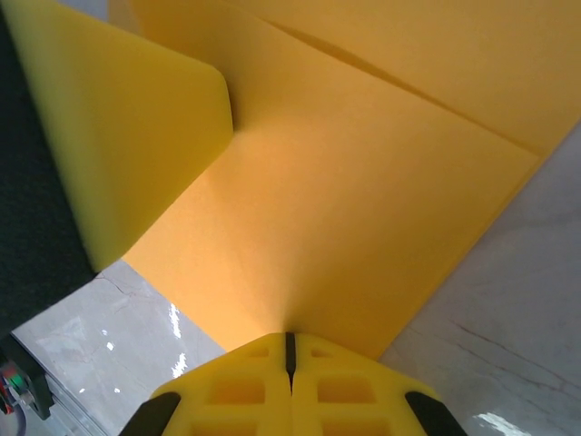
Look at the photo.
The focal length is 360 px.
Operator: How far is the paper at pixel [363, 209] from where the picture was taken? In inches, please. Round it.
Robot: approx. 3in
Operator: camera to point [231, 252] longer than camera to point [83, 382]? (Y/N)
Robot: N
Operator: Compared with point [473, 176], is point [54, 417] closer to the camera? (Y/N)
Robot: N
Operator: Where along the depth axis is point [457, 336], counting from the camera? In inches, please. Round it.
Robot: approx. 3in
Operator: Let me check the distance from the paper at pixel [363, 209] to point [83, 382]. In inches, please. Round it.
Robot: approx. 9in
